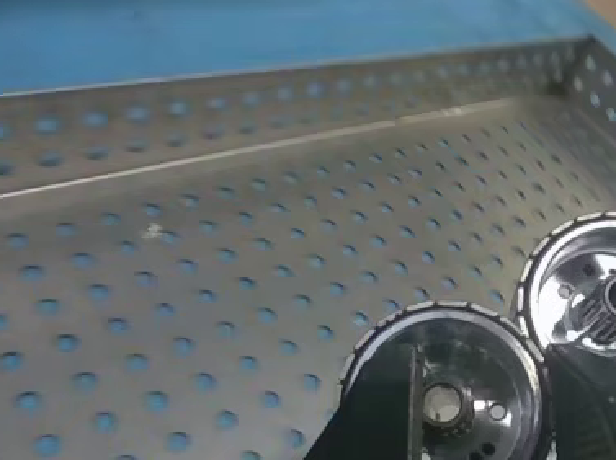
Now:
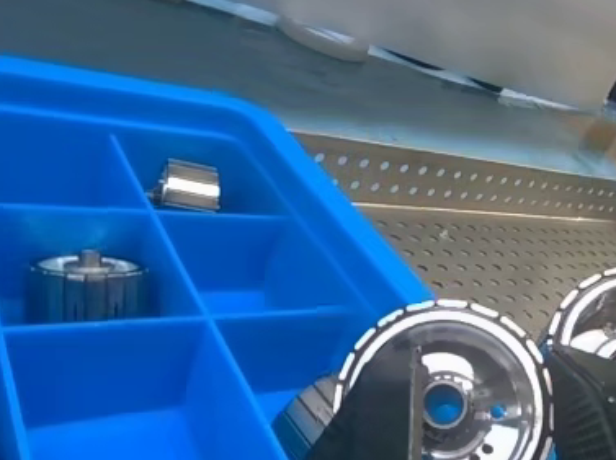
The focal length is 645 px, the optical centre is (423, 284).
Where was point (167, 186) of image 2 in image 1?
out of view
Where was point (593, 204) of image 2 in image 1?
[478, 89]
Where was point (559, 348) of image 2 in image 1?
on the gripper
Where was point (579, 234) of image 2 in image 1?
[447, 149]
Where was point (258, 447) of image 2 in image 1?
out of view
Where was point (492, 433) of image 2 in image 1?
moved
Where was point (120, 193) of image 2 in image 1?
out of view
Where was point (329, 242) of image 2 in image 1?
out of view
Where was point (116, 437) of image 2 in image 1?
out of view
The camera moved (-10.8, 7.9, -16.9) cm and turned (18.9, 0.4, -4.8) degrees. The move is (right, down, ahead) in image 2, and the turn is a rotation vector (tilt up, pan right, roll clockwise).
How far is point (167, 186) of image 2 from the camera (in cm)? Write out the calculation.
In image 1: out of view, so can't triangulate
Depth ≈ 23.6 cm
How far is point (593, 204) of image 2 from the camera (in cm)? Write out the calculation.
In image 1: (478, 89)
Lens distortion: small
With the camera's turn undone = (478, 89) rotated by (-18.9, -0.4, 4.8) degrees = (478, 312)
Parallax in x = 478 − 593 = -115 px
Pixels from centre = 478 − 423 = 55 px
Depth = (focal length × move right − pixels from centre × move ahead) ÷ parallax = (645 × (-10.8) − 55 × (-16.9)) ÷ (-115) = (-6966 − (-929.5)) ÷ (-115) = -6036.5 ÷ (-115) = 52.5 cm
